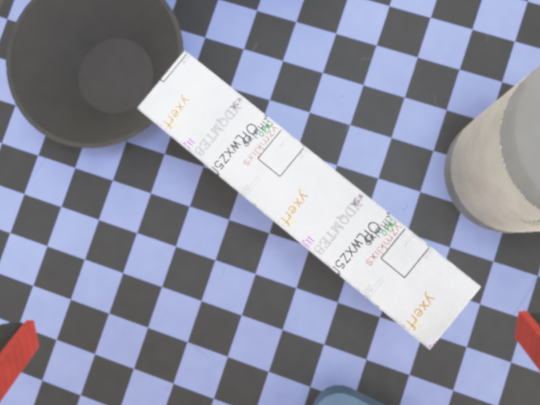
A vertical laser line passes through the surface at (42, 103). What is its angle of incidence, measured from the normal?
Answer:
53 degrees
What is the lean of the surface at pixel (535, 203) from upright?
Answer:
1 degree
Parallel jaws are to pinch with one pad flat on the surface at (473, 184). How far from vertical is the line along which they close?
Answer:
90 degrees
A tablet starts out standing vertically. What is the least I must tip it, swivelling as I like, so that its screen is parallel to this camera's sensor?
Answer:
83 degrees
